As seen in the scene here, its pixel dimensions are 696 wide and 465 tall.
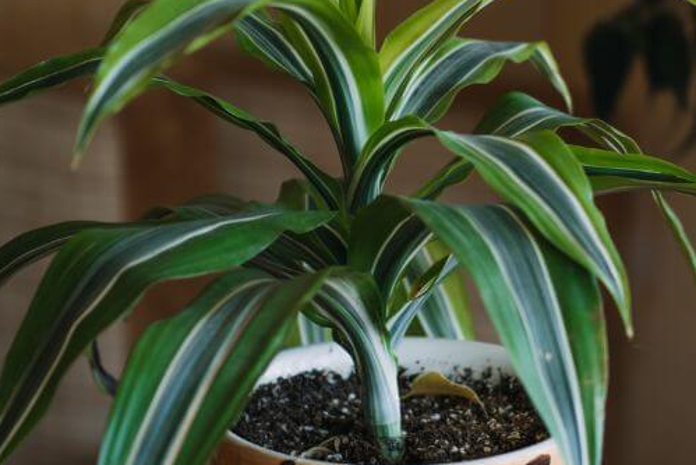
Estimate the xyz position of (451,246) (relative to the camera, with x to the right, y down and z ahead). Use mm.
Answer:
(40, 5, 680)

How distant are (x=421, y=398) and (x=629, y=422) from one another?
3.40 feet

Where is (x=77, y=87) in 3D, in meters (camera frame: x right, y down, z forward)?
(-0.27, -0.15, 1.76)

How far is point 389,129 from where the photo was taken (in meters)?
0.74

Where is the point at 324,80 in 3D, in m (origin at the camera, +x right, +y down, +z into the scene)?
(-0.01, -0.07, 0.77)

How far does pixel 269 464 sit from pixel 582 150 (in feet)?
0.64

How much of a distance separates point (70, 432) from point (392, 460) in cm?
102

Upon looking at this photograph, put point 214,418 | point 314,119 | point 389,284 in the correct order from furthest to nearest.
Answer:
point 314,119 → point 389,284 → point 214,418

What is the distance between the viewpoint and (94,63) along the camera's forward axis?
2.62 feet

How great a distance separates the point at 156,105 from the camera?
1.75 metres

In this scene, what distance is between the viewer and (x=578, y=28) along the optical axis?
5.82ft

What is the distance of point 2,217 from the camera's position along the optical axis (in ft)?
5.72

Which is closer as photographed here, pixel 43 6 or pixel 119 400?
pixel 119 400

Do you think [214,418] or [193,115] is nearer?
[214,418]

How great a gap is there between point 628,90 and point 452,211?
1.10m

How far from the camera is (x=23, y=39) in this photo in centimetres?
191

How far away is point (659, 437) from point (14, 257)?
1.20m

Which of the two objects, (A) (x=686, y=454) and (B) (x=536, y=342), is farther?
(A) (x=686, y=454)

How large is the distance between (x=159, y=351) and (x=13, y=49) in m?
1.27

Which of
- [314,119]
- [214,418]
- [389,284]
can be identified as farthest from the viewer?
[314,119]

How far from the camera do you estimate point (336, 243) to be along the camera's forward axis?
0.80 m

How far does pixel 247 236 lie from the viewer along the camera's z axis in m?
0.73

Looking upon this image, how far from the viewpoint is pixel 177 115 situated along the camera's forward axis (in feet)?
5.80
